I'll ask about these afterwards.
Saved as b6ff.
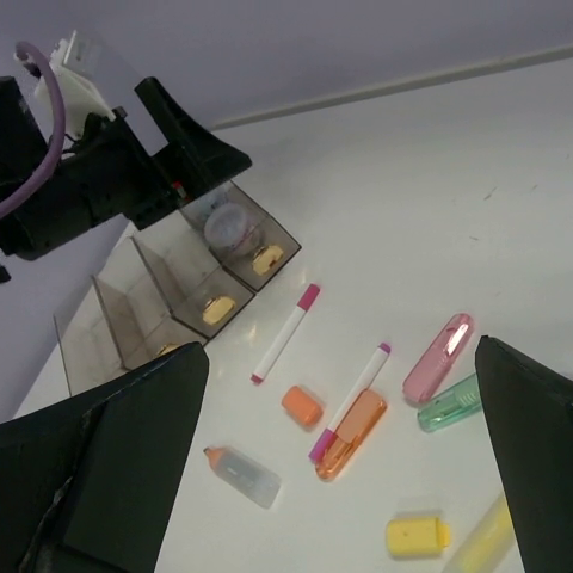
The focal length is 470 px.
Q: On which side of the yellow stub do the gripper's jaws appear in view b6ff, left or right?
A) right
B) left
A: B
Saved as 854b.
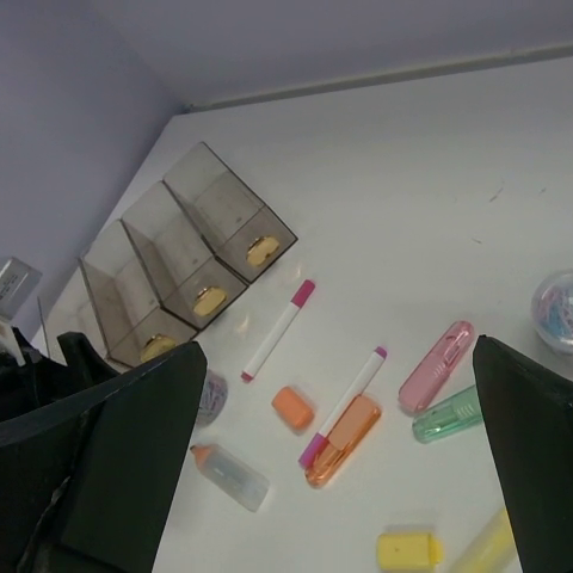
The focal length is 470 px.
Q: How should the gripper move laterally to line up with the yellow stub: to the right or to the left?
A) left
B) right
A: B
